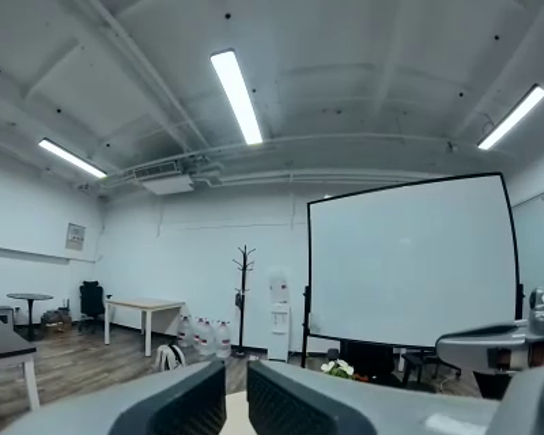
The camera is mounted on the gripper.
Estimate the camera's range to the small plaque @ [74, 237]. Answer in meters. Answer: 3.14 m
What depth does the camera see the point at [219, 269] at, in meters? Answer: 3.24 m
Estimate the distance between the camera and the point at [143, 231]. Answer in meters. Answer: 3.72 m
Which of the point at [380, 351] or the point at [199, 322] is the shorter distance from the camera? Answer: the point at [380, 351]
